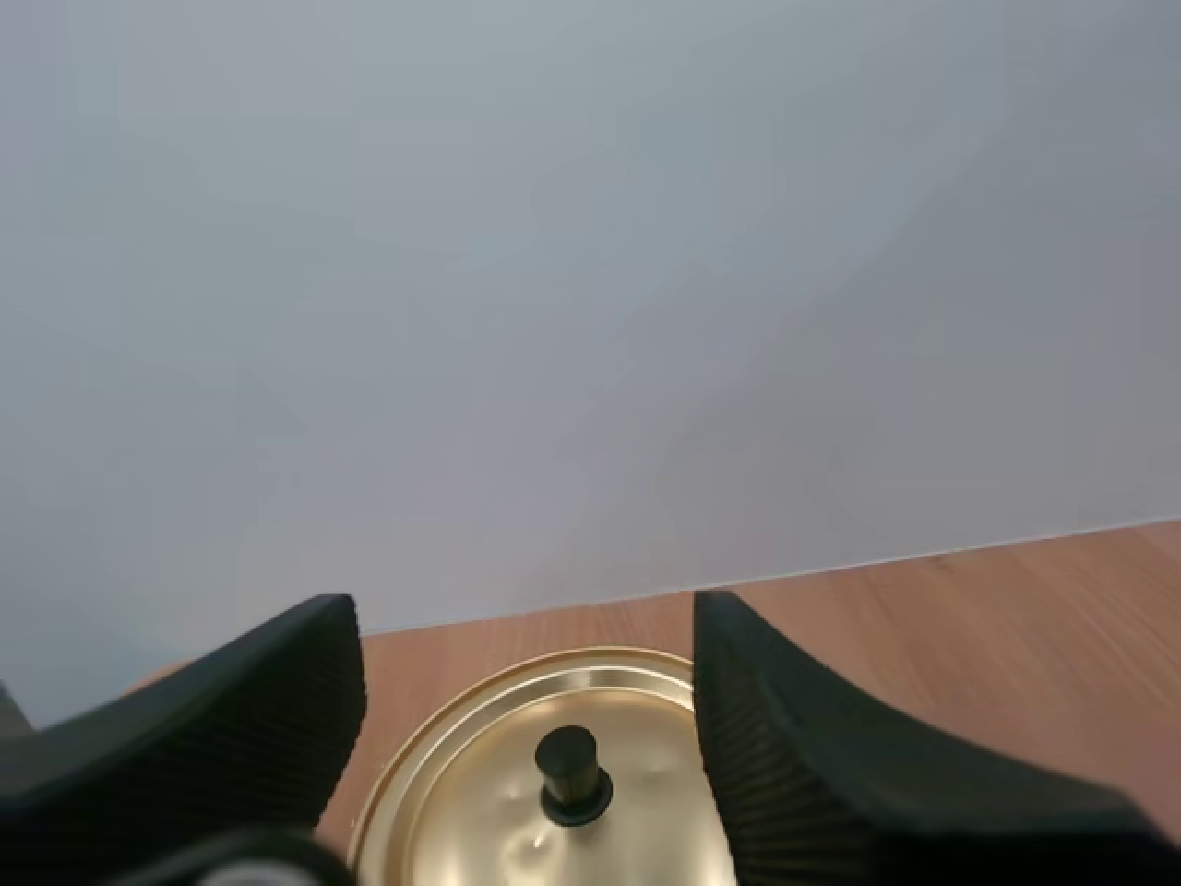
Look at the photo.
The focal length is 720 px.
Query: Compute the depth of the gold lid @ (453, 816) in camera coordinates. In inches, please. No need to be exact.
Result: Around 11in
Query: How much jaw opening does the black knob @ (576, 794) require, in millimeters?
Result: Around 20mm
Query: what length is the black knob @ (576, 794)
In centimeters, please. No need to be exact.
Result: Around 3cm
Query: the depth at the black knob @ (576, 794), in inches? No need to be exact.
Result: Around 10in
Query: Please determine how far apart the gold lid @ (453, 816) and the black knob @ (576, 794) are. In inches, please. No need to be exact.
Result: Around 2in
